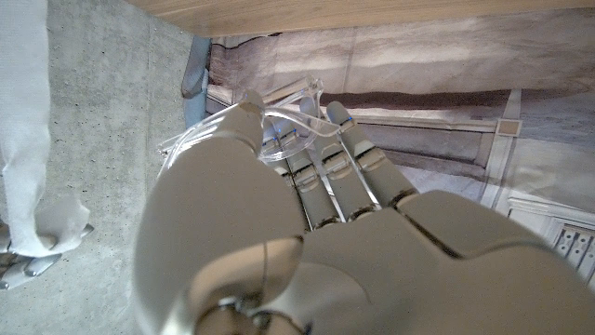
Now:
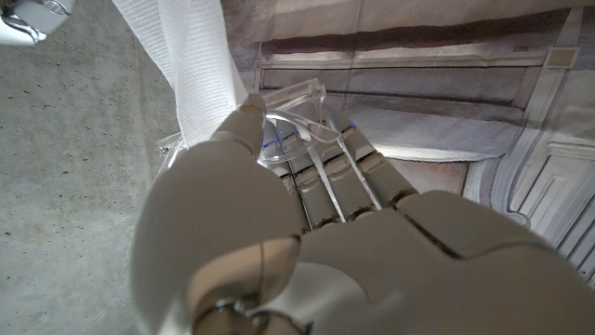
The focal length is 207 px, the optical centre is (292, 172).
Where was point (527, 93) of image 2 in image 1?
[485, 154]
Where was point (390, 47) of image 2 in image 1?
[371, 107]
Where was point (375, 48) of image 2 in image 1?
[358, 107]
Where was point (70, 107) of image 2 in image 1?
[79, 142]
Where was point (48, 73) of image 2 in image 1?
[66, 111]
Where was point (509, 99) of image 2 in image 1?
[471, 158]
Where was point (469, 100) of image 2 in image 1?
[439, 156]
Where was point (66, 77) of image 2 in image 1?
[81, 116]
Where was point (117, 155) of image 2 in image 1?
[116, 188]
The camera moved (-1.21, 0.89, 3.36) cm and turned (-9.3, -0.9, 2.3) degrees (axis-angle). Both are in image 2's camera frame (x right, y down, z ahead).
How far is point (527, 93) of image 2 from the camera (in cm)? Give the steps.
Same point in image 1: (485, 154)
Lens distortion: small, but non-square pixels can throw off triangulation
Depth ≈ 30.6 cm
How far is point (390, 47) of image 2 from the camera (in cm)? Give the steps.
Same point in image 1: (371, 107)
Lens distortion: small, but non-square pixels can throw off triangulation
Depth ≈ 41.4 cm
